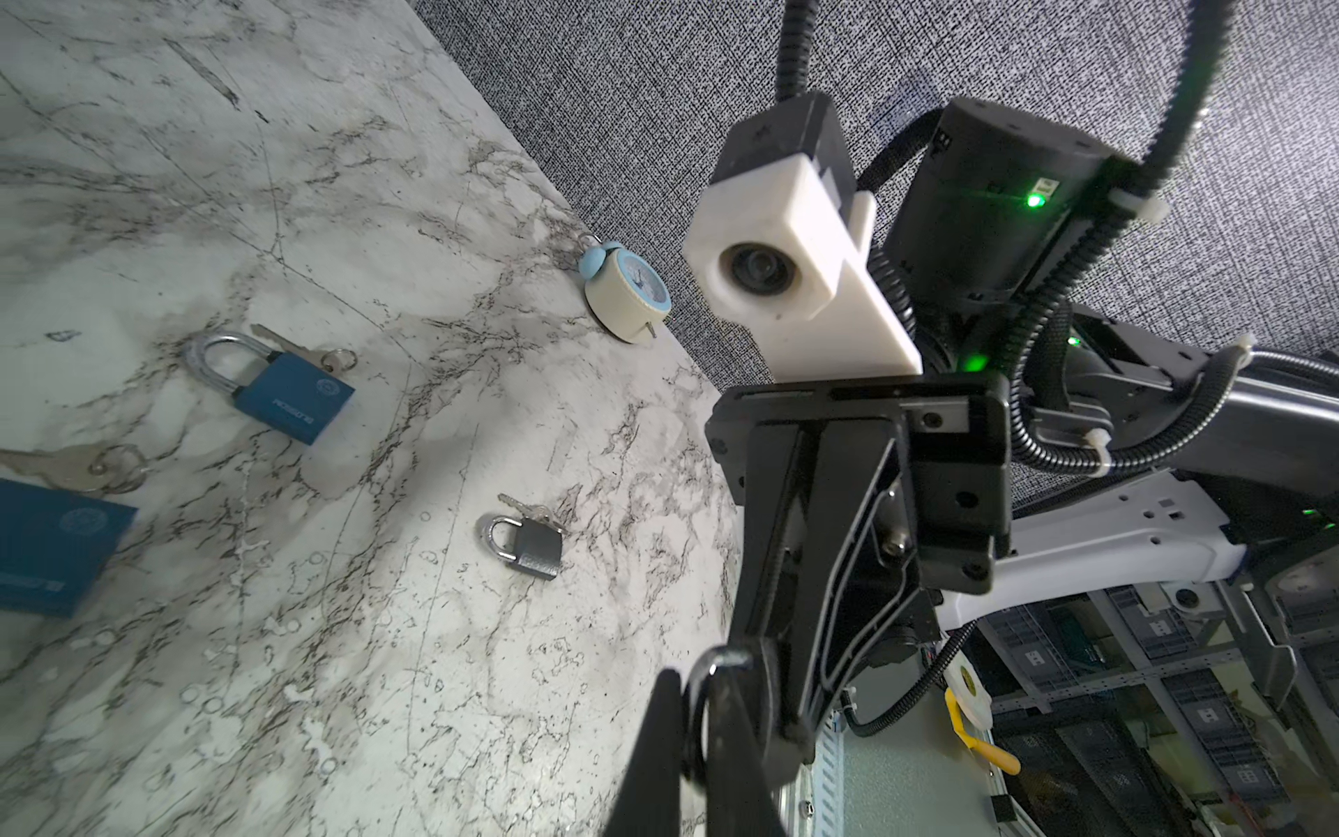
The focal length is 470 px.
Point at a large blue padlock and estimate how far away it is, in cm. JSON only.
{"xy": [295, 396], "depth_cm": 23.2}
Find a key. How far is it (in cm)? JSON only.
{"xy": [337, 361], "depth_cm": 26.8}
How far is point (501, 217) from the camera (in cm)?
45.1
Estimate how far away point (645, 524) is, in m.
0.40
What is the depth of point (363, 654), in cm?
21.5
